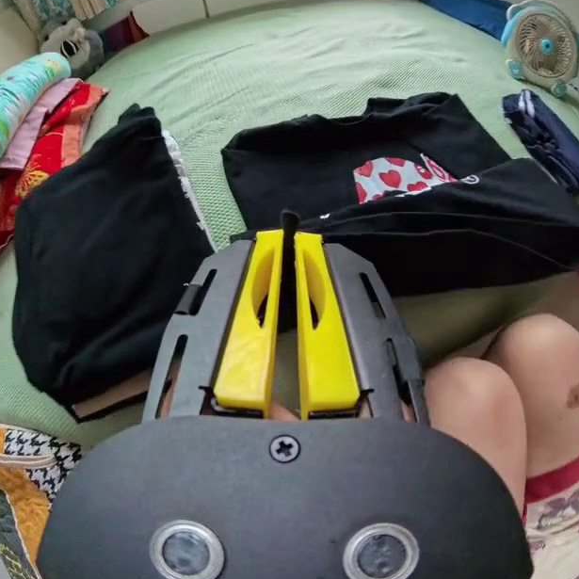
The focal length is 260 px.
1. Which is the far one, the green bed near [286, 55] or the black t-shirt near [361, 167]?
green bed
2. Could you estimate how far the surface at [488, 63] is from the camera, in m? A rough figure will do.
0.65
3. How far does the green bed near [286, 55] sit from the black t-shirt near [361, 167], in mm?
676
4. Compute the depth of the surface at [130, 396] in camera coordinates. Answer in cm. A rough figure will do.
36
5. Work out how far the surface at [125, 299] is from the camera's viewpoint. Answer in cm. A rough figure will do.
33
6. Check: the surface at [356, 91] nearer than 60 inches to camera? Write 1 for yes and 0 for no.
1
